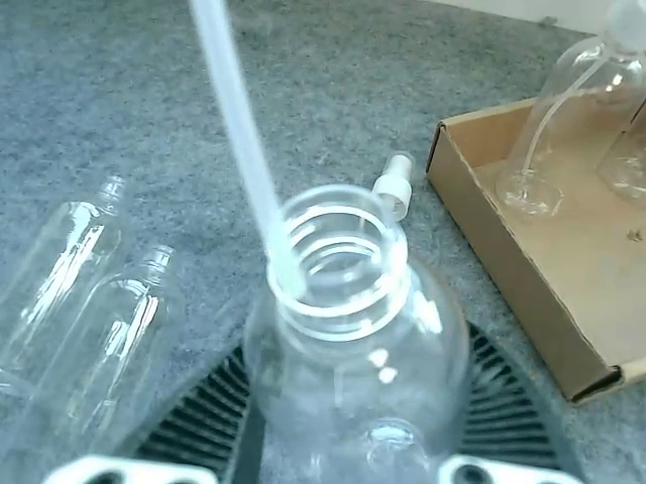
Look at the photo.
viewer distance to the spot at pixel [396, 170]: 263 millimetres
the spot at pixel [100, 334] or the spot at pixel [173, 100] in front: the spot at pixel [100, 334]
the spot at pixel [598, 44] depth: 195 millimetres
